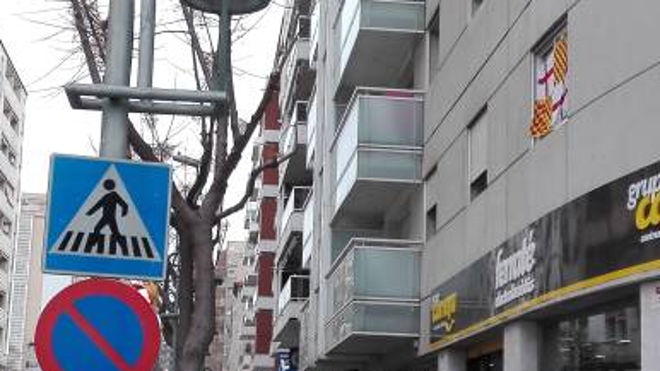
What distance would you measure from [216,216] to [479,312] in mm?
6034

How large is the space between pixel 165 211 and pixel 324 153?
29.2m

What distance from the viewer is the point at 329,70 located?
3439 cm

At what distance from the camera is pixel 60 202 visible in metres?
5.65

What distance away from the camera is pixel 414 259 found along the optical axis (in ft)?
74.8

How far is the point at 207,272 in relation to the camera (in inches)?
450

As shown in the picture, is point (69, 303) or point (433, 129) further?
point (433, 129)

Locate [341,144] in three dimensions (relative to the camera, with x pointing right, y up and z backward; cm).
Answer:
(25, 92, -2688)

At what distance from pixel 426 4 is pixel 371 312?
628cm

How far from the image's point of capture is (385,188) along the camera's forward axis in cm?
2438

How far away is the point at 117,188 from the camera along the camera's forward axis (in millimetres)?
5714

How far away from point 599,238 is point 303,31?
38.2 metres

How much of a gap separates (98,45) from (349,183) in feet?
40.6

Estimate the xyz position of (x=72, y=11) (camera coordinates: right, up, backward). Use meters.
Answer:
(-2.59, 1.75, -12.07)

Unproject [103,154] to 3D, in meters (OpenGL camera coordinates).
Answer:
(-1.14, 0.15, -6.03)

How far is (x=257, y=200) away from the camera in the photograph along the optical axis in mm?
75783

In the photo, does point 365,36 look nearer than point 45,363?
No

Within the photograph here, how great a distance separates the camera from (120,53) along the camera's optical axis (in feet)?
19.7

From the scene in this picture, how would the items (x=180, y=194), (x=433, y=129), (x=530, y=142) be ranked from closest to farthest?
(x=180, y=194) → (x=530, y=142) → (x=433, y=129)

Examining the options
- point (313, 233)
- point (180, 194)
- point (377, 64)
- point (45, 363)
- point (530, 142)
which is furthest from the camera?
point (313, 233)

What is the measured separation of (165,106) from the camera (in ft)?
21.1

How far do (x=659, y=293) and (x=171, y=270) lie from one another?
21543mm

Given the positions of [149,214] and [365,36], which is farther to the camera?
[365,36]
